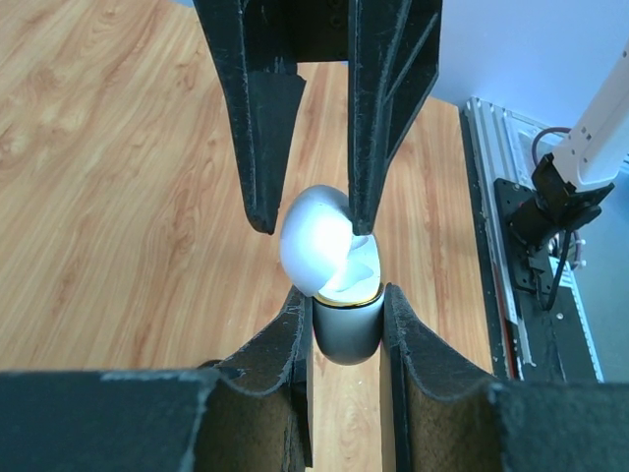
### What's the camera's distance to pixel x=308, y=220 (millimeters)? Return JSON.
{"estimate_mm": 120}

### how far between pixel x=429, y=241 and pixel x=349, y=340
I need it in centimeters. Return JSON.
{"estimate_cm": 45.3}

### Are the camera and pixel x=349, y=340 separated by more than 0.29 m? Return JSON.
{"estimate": false}

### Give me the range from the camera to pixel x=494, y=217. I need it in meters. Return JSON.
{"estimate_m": 0.607}

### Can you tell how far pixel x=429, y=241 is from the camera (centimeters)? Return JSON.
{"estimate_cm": 55.0}

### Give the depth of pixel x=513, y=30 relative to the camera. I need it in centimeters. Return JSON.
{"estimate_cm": 67.4}

